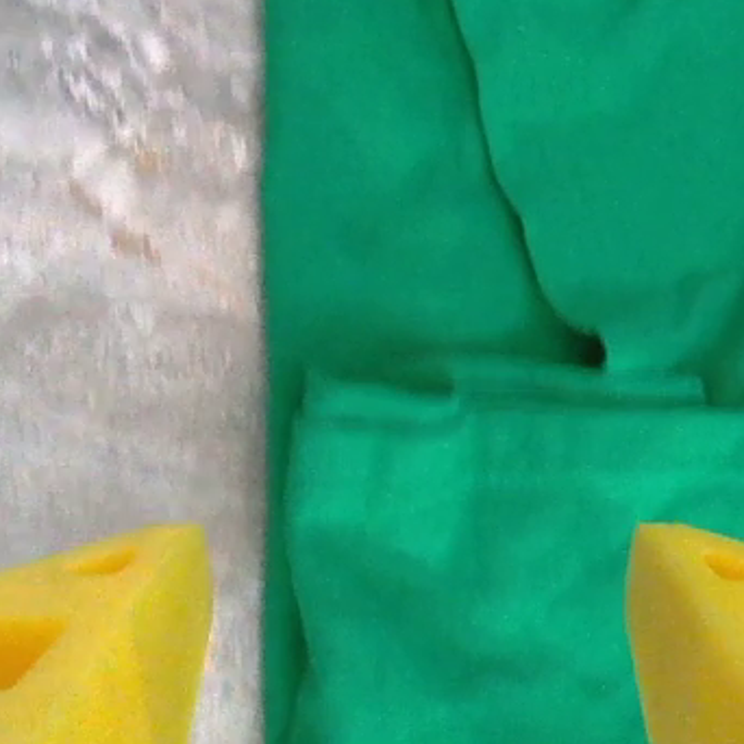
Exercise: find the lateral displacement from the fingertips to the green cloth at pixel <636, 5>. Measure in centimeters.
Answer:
right by 6 cm
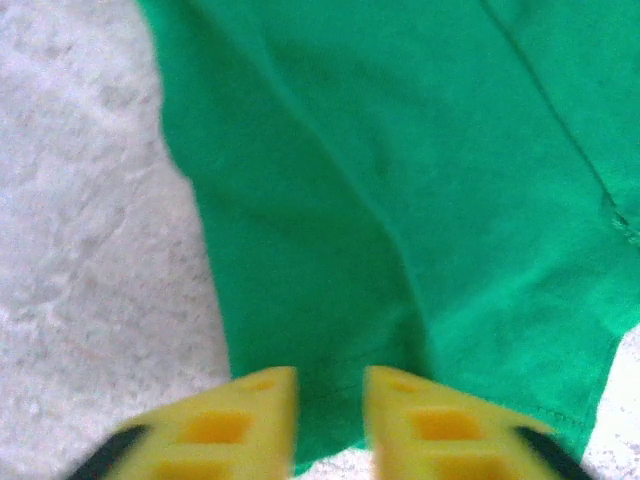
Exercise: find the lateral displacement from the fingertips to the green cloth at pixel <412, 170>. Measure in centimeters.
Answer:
right by 2 cm
